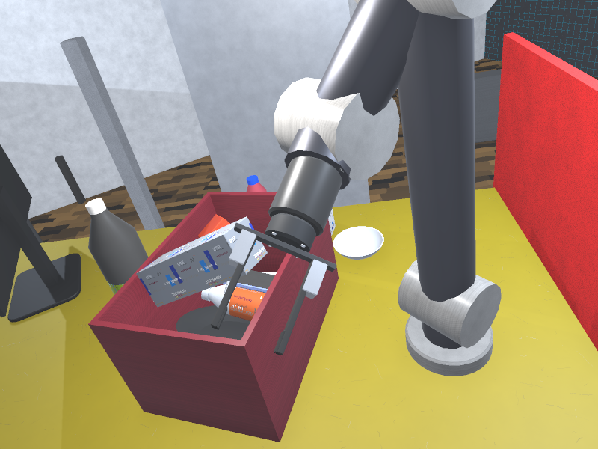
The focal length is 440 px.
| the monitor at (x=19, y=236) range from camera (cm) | 103.5 |
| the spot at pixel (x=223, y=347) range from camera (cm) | 56.8 |
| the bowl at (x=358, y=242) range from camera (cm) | 104.7 |
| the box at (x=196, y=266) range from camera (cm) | 66.1 |
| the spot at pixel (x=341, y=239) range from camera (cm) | 104.5 |
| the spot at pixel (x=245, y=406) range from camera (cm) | 64.0 |
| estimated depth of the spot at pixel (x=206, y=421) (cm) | 70.8 |
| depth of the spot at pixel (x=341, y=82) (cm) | 48.2 |
